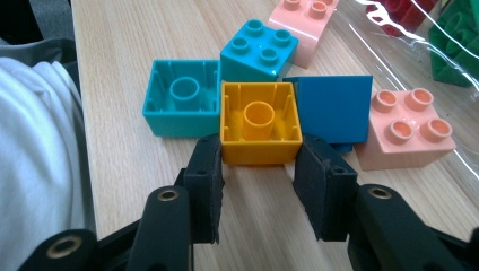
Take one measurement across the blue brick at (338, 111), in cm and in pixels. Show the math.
Physical size ≈ 2.6 cm
Endpoints: (298, 112), (368, 111)
Apparent size = √((368 − 298)² + (112 − 111)²) = 70 px
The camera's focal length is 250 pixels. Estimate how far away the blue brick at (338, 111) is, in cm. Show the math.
Depth = focal length × physical size ÷ apparent size = 250 × 2.6 ÷ 70 = 9.3 cm
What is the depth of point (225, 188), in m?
0.109
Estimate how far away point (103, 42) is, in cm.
15.4
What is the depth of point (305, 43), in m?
0.138
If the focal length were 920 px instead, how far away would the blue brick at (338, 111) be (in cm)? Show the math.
Depth = focal length × physical size ÷ apparent size = 920 × 2.6 ÷ 70 = 34.2 cm
